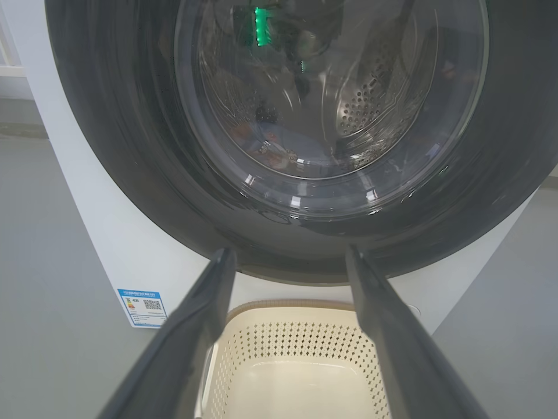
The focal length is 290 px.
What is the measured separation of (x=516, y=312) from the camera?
2.016ft

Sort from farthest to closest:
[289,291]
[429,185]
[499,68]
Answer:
[289,291], [429,185], [499,68]

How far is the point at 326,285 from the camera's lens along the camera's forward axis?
0.390m

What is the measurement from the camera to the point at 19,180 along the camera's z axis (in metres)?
0.854

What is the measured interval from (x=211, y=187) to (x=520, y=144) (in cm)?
32.2

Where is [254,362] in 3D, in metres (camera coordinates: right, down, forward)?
(-0.042, 0.271, 0.507)

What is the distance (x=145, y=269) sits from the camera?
0.430m

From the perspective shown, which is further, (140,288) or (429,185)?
(140,288)

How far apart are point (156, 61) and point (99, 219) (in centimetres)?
22.1

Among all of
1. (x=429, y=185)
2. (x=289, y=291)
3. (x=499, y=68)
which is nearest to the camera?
(x=499, y=68)

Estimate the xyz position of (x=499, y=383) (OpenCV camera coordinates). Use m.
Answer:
(0.409, 0.324, 0.487)

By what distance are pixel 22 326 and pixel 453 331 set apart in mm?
842

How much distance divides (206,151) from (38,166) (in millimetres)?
901

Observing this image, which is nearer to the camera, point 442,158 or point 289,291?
point 442,158

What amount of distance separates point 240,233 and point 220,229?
0.025 meters

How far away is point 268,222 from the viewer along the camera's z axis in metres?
0.344

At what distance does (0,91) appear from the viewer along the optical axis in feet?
3.403

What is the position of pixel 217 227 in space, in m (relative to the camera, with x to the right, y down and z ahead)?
(-0.071, 0.021, 0.337)

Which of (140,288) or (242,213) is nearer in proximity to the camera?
(242,213)

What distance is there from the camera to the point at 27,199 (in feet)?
2.641

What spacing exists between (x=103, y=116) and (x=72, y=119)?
6.6 centimetres

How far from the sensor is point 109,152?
282mm

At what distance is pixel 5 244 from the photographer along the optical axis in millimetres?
692
